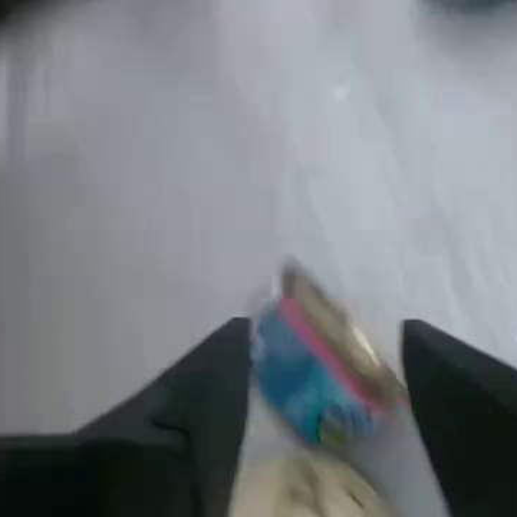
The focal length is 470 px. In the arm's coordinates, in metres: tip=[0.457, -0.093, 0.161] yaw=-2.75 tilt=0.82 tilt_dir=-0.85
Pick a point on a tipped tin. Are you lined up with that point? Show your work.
Tipped tin: pixel (316, 358)
Spot straight below the gripper: (383, 389)
Offset right in the picture ~ -0.023 m
Offset up in the picture ~ 0.010 m
Picture right, in the arm's axes = (cos(yaw), sin(yaw)) = (cos(-2.75), sin(-2.75)) = (-0.924, -0.382)
Picture up, in the arm's axes = (-sin(yaw), cos(yaw)) = (0.382, -0.924)
Move = offset right * picture right + offset up * picture up = -0.023 * (-0.924, -0.382) + 0.010 * (0.382, -0.924) = (0.025, 0.000) m
Goal = tip + move = (0.457, -0.093) + (0.025, 0.000) = (0.482, -0.093) m
Distance to move = sqrt(0.025**2 + 0.000**2) = 0.025 m
Lined up (within 0.02 m)? 0.025 >= 0.02, so no
